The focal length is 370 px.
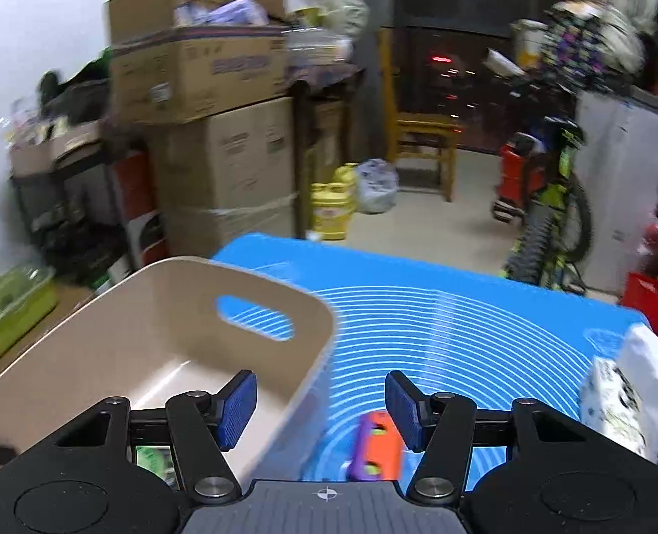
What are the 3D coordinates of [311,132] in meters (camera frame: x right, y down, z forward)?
(-0.066, -0.502, 1.328)

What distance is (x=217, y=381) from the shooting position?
34.7 centimetres

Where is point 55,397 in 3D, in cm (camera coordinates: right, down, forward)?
(-22.8, 10.3, 23.6)

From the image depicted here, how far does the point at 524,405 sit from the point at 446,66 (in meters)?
3.112

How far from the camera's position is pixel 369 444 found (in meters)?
0.270

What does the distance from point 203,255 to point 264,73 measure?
0.558 m

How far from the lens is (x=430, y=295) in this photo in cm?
47.3

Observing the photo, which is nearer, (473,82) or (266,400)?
(266,400)

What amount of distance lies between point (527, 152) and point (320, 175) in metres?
1.154

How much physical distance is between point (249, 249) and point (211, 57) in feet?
1.711

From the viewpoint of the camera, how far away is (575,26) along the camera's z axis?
127.4 cm

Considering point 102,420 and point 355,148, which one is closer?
point 102,420

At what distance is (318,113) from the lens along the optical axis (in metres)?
1.396

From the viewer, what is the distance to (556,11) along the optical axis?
1357mm

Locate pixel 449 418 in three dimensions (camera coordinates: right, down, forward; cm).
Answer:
(2.9, 3.6, 8.0)

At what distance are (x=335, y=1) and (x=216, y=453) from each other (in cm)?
189.8

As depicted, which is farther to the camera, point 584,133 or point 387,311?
point 584,133

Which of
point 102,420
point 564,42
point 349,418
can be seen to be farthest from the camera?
point 564,42

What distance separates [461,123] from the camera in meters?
2.792

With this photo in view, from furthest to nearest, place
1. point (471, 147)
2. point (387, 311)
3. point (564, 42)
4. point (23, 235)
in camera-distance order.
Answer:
point (471, 147)
point (564, 42)
point (23, 235)
point (387, 311)

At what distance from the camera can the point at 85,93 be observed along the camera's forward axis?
0.840 metres

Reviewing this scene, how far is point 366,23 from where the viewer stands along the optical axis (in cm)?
154.3

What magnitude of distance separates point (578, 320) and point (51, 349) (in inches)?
23.15
